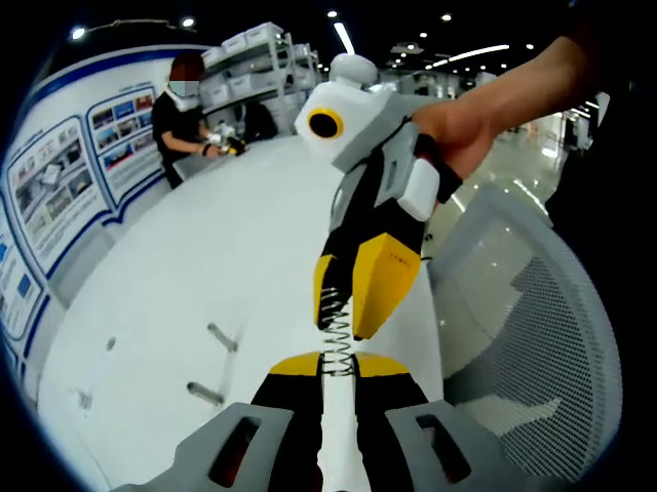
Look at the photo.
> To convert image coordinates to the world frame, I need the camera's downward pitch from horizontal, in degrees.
39
